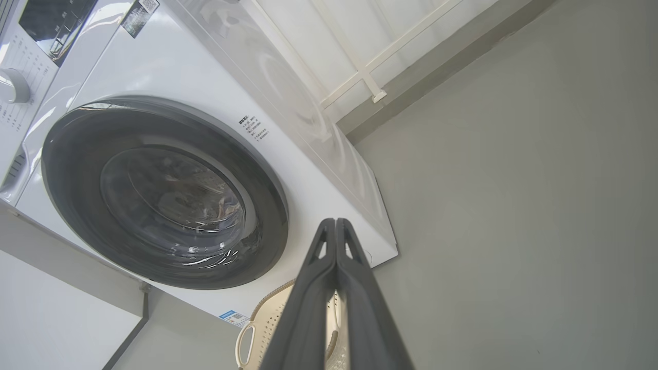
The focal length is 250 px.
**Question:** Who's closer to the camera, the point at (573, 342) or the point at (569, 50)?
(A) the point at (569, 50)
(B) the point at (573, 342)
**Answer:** (B) the point at (573, 342)

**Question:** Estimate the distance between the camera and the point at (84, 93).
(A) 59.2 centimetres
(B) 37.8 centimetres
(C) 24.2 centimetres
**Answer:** (B) 37.8 centimetres

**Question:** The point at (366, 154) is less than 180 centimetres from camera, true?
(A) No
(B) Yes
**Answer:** (B) Yes

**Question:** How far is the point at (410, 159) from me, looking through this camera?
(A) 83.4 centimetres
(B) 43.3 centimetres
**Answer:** (A) 83.4 centimetres

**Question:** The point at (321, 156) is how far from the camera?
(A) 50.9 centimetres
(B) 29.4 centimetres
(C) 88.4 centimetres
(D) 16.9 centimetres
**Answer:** (A) 50.9 centimetres

